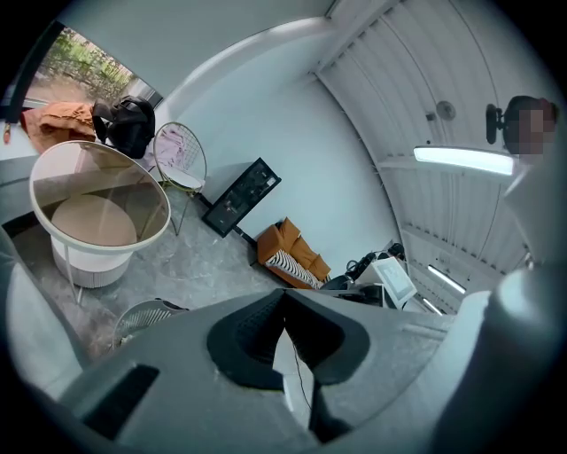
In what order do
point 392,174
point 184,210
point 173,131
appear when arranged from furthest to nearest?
point 392,174, point 184,210, point 173,131

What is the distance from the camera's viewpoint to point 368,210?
2589 mm

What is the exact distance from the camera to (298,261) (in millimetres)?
2196

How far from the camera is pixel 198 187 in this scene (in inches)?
35.84

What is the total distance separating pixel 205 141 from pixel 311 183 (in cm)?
172.6

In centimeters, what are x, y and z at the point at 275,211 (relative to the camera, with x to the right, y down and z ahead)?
(-11.5, -18.8, 214.2)

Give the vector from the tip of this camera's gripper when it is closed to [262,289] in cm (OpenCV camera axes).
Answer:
(-25.9, 76.5, 143.2)

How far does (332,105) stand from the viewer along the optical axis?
1.780 meters

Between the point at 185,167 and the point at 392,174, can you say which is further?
the point at 392,174

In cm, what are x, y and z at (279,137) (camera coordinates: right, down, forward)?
(-5.3, -126.9, 179.8)

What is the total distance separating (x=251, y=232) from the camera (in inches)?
84.84

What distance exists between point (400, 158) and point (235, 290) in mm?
3109

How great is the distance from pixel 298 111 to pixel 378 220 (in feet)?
9.247

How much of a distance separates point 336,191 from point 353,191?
1.377ft

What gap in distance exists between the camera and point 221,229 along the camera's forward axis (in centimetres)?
162.8

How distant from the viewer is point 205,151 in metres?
1.613

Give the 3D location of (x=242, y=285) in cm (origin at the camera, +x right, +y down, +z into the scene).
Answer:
(-42.5, 65.6, 129.0)

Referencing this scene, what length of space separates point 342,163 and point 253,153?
151.4 cm

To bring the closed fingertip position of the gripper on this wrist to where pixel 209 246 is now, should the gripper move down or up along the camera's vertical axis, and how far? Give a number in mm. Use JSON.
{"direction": "down", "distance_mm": 193}

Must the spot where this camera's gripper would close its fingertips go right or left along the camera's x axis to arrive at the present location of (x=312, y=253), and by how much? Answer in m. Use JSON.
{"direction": "right", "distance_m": 0.526}

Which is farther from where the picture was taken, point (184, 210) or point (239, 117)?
point (239, 117)

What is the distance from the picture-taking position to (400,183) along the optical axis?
229.6cm

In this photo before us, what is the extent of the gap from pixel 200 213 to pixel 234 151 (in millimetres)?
988

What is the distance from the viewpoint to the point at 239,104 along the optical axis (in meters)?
1.474

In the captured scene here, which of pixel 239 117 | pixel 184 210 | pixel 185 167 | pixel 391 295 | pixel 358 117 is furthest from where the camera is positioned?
pixel 358 117

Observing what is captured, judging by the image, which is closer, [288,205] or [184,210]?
[184,210]

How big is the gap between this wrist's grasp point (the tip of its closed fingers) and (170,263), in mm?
1079
